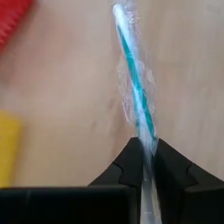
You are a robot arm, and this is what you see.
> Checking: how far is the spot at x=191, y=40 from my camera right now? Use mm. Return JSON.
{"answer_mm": 169}
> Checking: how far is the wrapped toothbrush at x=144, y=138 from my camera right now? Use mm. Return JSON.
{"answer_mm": 100}
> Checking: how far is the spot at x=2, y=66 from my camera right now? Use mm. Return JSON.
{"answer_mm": 204}
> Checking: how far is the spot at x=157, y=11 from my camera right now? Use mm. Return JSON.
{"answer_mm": 181}
